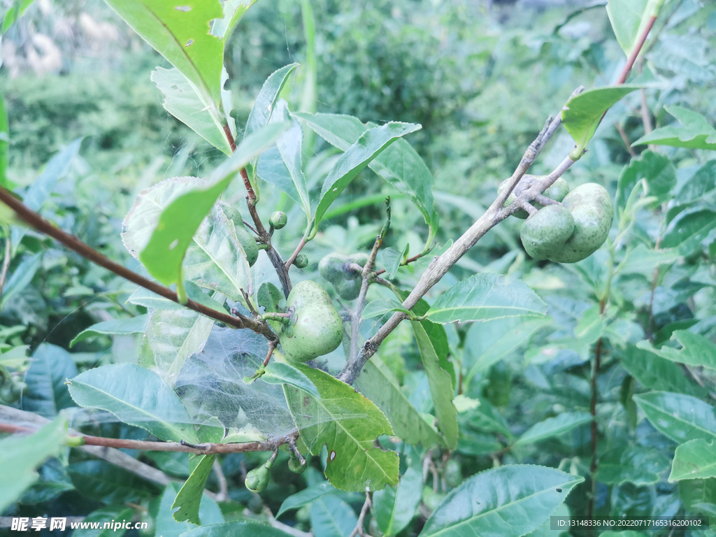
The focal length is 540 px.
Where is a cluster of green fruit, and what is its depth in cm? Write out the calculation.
Location: (567, 222)
Endpoints: (523, 242), (612, 205)
Size in pixels = √((612 - 523)² + (242 - 205)²) = 96 px
Real size ≈ 2.7 cm
Depth = focal length · real size / size in pixels = 540 · 2.7 / 96 = 15.2 cm
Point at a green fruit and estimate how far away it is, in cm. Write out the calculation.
Location: (310, 324)
Endpoints: (308, 359), (313, 281)
Size in pixels = √((313 - 308)² + (359 - 281)²) = 78 px
Real size ≈ 2.0 cm
Depth = focal length · real size / size in pixels = 540 · 2.0 / 78 = 13.8 cm
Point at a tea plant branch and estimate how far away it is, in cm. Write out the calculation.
Location: (456, 249)
Endpoints: (342, 380), (559, 118)
Size in pixels = √((559 - 342)² + (380 - 118)²) = 340 px
Real size ≈ 9.4 cm
Depth = focal length · real size / size in pixels = 540 · 9.4 / 340 = 14.9 cm
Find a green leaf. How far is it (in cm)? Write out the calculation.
Location: (384, 164)
Endpoints: (294, 112), (438, 215)
Size in pixels = √((438 - 294)² + (215 - 112)²) = 177 px
Real size ≈ 5.6 cm
Depth = focal length · real size / size in pixels = 540 · 5.6 / 177 = 17.1 cm
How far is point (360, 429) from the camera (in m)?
0.148
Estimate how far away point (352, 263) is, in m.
0.166
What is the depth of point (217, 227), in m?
0.141
